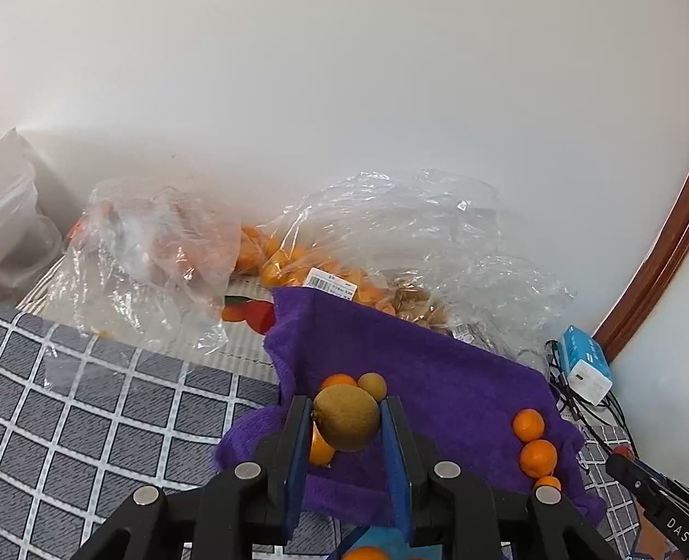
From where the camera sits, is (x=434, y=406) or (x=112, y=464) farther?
(x=434, y=406)

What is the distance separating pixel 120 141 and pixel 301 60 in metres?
0.262

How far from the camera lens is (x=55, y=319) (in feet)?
0.665

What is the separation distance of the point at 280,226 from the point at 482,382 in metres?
0.301

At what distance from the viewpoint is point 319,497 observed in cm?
17.9

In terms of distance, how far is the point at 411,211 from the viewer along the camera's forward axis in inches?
15.90

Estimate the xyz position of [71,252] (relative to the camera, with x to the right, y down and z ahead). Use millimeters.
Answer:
(-239, -33, 224)

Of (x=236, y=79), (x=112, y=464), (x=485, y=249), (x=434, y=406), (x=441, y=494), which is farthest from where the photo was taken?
(x=485, y=249)

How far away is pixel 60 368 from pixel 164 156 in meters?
0.305

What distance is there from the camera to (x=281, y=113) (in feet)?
1.231

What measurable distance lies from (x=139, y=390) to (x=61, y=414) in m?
0.069

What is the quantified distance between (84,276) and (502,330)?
20.66 inches

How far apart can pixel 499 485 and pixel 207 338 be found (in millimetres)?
294

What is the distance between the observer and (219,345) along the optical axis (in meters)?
0.239

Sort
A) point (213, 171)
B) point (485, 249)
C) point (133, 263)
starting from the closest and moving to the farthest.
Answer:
point (133, 263) → point (213, 171) → point (485, 249)

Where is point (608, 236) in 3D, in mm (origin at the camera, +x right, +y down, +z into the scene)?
(484, -98, 481)

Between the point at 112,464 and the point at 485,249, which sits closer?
the point at 112,464

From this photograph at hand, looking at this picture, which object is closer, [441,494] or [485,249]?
[441,494]

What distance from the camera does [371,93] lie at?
14.55 inches

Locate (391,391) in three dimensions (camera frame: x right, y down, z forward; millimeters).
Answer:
(45, 106, 309)

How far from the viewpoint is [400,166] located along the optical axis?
16.50 inches

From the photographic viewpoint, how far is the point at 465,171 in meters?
0.424

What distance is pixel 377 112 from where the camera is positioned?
38.2 cm
